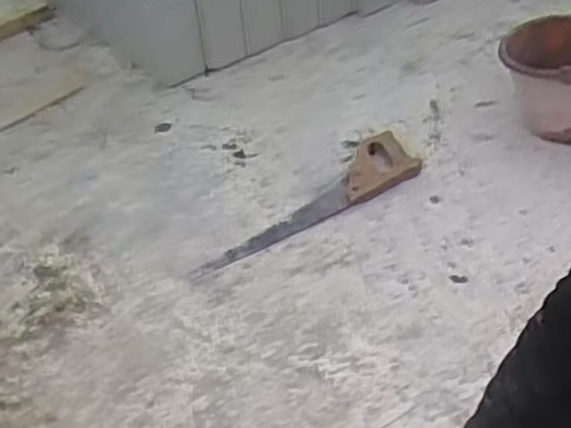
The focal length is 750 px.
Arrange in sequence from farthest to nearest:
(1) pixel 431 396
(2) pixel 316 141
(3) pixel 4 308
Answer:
(2) pixel 316 141, (3) pixel 4 308, (1) pixel 431 396

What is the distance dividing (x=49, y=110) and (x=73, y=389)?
0.752m

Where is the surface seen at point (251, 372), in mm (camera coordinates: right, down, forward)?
(-48, 222, 1053)

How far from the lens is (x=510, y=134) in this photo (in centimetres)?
140.5

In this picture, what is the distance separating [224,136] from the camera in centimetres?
151.0

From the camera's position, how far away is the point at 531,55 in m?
1.449

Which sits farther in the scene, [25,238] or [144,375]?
[25,238]

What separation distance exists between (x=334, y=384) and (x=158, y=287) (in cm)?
33.3

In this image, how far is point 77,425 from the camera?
1.004 m

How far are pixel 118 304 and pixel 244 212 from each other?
0.287m

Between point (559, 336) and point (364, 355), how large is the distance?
0.542 m

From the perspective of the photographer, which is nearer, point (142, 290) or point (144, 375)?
point (144, 375)

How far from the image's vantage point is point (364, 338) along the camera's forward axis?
1.079 m

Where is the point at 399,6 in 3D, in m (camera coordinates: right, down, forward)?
(0.279, -0.510, 1.842)

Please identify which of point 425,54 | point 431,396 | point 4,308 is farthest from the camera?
point 425,54

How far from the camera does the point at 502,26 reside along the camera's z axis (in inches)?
68.45

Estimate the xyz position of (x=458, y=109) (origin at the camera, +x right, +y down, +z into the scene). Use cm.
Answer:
(35.1, -21.2, 151.0)

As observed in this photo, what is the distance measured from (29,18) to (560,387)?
170.0 centimetres

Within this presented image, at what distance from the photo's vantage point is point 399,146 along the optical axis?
1.404m

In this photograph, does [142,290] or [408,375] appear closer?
[408,375]

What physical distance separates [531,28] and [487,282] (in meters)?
0.558

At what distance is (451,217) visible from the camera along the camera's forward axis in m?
1.257

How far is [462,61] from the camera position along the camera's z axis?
1.640 m
